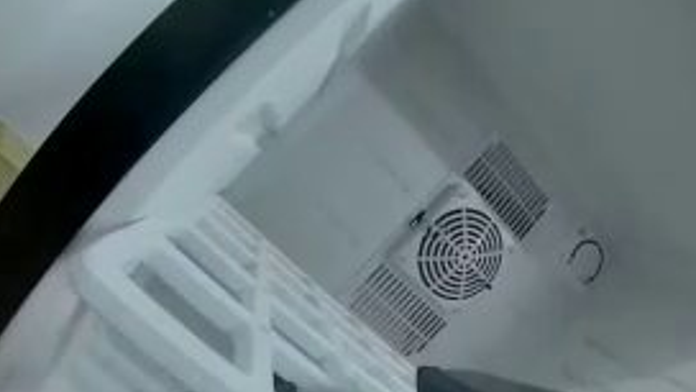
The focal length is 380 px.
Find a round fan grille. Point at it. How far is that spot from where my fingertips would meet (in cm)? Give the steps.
Where the fingertips would meet: at (375, 363), depth ≈ 11.0 cm
Round fan grille: at (454, 249), depth ≈ 31.1 cm
Ahead = object depth - fingertip depth = 31.1 - 11.0 = 20.1 cm
Right of the fingertips ≈ 7.9 cm
Down from the fingertips ≈ -0.1 cm
Straight-line distance = √(ahead² + right² + down²) = √(20.1² + 7.9² + (-0.1)²) = 21.6 cm
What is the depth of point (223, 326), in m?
0.093
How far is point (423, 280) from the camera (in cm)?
31.2
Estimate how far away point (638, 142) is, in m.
0.228
